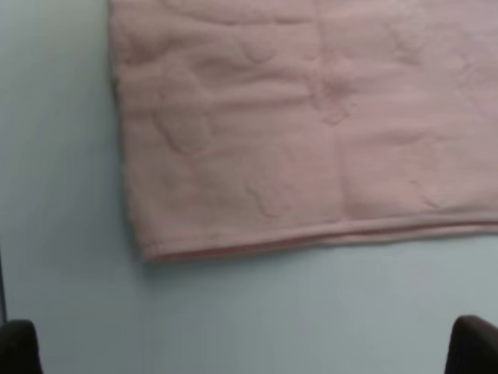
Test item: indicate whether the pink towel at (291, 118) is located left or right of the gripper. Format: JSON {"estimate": "right"}
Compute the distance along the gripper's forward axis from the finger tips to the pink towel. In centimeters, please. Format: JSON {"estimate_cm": 17.0}
